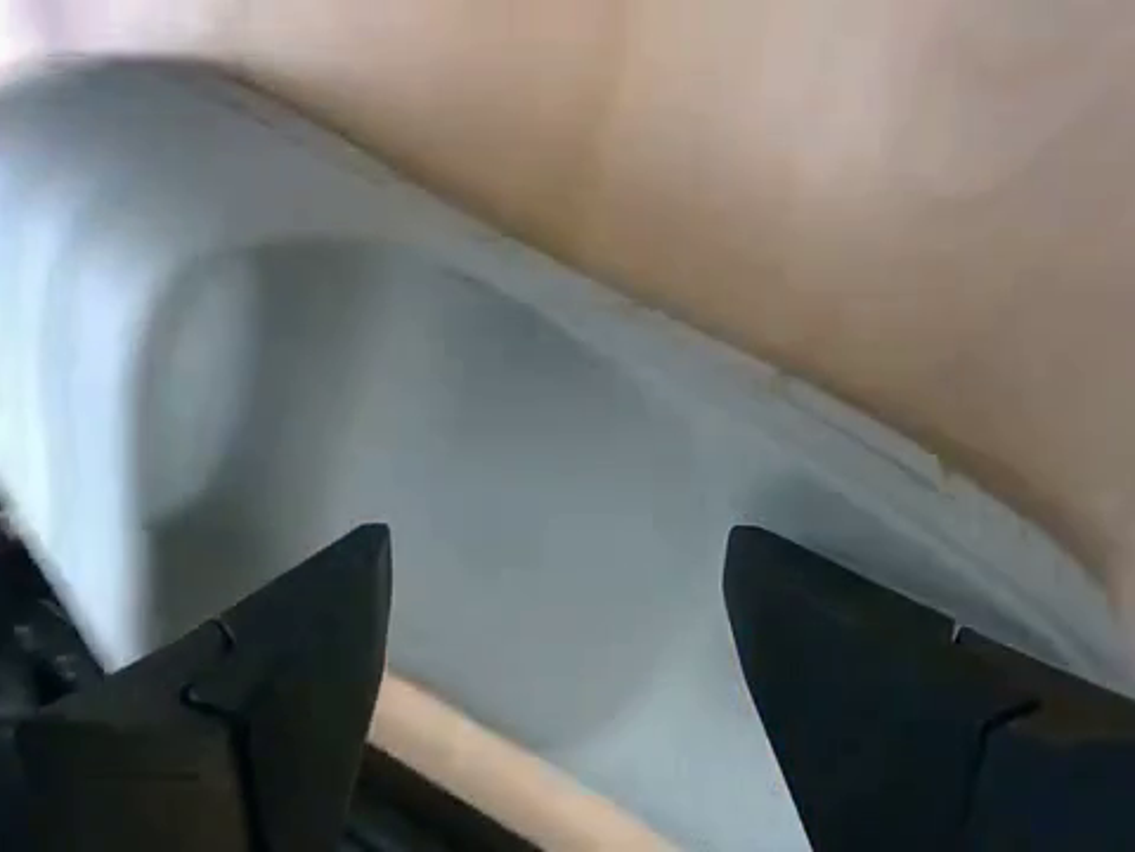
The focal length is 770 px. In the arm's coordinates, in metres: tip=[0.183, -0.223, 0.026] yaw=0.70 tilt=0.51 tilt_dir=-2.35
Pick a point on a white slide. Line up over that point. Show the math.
White slide: pixel (277, 358)
Going straight down, the gripper lands at: (635, 499)
Gap right in the picture ≈ -0.066 m
Gap up in the picture ≈ 0.018 m
Picture right, in the arm's axes = (cos(yaw), sin(yaw)) = (cos(0.70), sin(0.70)) = (0.765, 0.644)
Picture up, in the arm's axes = (-sin(yaw), cos(yaw)) = (-0.644, 0.765)
Move = gap right × picture right + gap up × picture up = -0.066 × (0.765, 0.644) + 0.018 × (-0.644, 0.765) = (-0.062, -0.029) m
New position = tip + move = (0.183, -0.223) + (-0.062, -0.029) = (0.121, -0.252) m
Distance to move = √((-0.062)² + (-0.029)²) = 0.068 m
Lined up before moving (within 0.02 m)? 0.068 ≥ 0.02, so no
